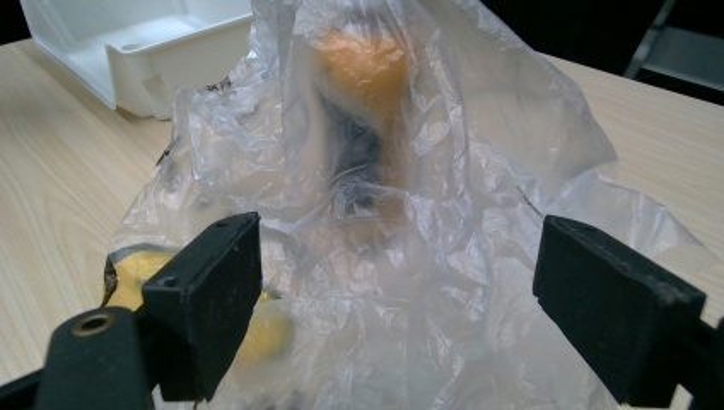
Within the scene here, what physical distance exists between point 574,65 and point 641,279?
0.491 m

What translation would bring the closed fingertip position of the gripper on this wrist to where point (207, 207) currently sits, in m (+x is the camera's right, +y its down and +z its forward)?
(-0.095, -0.005, 0.094)

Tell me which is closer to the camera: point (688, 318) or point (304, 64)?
point (688, 318)

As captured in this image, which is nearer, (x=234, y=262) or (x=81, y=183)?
(x=234, y=262)

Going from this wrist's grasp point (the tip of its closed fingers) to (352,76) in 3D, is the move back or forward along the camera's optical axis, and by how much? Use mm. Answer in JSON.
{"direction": "forward", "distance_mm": 57}

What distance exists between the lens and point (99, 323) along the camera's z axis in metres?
0.061

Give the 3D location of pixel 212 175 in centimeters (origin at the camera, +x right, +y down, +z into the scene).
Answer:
(-7.9, -1.6, 19.6)

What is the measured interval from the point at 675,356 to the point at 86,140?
1.403 ft

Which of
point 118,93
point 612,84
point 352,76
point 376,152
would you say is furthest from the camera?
point 612,84

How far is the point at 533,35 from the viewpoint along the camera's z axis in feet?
4.671

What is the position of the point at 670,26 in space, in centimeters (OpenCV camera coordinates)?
(109.0, -63.0, 130.3)

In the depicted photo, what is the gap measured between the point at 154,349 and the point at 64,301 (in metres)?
0.222

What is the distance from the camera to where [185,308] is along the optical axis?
6.2 centimetres

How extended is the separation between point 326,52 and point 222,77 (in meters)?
0.244

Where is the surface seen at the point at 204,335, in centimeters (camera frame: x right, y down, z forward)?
(-2.9, 2.4, 6.8)

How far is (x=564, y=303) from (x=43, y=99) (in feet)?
1.697

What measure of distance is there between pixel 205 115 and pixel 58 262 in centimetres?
14.9

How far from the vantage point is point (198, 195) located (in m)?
0.205

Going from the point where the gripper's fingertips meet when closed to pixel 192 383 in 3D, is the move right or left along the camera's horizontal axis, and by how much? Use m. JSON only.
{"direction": "left", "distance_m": 0.039}

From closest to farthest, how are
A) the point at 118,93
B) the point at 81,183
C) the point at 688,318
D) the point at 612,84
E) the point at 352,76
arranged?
the point at 688,318
the point at 352,76
the point at 81,183
the point at 118,93
the point at 612,84

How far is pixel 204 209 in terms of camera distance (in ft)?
0.681

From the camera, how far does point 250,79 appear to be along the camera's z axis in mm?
234

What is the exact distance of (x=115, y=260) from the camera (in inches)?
7.98

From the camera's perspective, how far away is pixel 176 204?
0.210 metres

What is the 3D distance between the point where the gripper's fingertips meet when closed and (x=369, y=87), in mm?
84

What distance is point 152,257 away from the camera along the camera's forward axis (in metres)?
0.207

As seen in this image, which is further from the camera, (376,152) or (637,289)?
(376,152)
